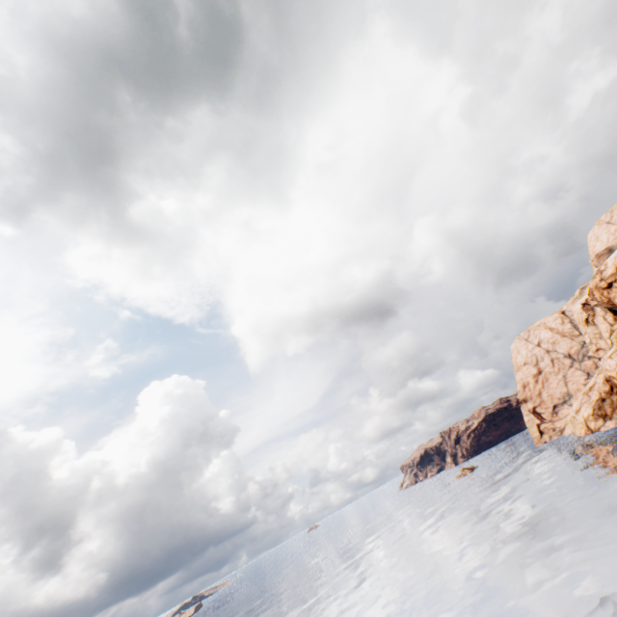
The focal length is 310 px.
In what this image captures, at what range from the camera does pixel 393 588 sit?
42250mm

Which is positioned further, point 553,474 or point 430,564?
point 553,474

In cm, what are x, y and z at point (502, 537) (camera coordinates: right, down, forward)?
(2428, 2862, 3856)

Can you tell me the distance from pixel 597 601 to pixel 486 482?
62830 mm

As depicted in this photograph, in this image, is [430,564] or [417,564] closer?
[430,564]

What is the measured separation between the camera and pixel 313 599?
195ft

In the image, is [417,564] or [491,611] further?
[417,564]

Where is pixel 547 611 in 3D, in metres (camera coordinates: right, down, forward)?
(17.11, 21.74, 22.12)

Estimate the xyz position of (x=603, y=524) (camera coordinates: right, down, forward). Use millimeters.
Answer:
(27537, 20236, 28844)

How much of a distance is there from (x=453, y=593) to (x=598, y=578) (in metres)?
14.9

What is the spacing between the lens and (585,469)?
45.6 m

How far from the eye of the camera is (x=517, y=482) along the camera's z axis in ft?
195

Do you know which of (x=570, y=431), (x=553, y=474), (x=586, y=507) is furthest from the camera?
(x=570, y=431)

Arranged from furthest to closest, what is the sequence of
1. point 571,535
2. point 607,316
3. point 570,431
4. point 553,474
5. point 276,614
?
1. point 570,431
2. point 607,316
3. point 276,614
4. point 553,474
5. point 571,535

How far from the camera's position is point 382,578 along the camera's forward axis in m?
48.8

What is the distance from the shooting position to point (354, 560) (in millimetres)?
72188

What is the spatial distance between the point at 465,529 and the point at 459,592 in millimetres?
21396

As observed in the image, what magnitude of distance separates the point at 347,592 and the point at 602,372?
66.6m

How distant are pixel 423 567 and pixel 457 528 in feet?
40.1

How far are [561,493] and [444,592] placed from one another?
2218 cm

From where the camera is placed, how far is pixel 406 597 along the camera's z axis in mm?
37406

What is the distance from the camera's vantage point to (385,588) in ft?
144

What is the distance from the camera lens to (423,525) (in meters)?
67.2
